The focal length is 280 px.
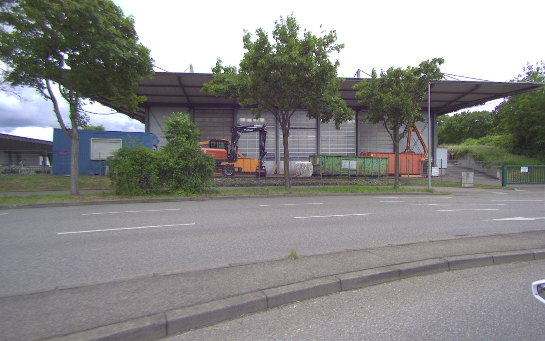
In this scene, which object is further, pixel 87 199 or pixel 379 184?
pixel 379 184

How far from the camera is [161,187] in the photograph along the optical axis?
1471 cm

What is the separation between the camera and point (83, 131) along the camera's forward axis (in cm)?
1875

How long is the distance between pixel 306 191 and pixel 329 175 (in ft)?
25.8

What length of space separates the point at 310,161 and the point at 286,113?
9.16 metres

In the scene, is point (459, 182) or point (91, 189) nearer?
point (91, 189)

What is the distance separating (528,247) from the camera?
5015 millimetres

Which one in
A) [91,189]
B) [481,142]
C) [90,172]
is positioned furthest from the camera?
[481,142]

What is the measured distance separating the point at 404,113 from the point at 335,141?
629 inches

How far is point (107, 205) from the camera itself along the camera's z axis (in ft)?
35.7

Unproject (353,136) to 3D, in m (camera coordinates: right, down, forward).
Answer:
(9.84, -4.30, 34.74)

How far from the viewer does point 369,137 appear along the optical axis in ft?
115

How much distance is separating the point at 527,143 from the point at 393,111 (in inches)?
1375

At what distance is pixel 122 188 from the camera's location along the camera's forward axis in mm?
13765

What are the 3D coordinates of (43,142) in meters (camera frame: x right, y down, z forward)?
(-24.50, -3.07, 29.60)

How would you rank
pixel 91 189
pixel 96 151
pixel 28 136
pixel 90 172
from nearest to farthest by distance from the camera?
pixel 91 189
pixel 96 151
pixel 90 172
pixel 28 136

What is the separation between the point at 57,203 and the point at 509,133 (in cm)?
5122

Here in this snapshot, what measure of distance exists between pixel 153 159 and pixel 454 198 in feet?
49.7

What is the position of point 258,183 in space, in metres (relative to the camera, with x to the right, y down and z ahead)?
(-1.20, 0.78, 20.53)

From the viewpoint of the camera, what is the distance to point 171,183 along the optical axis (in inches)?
551

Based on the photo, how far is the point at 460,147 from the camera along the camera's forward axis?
4610cm

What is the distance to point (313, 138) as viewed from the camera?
1342 inches

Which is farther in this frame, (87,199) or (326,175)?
(326,175)
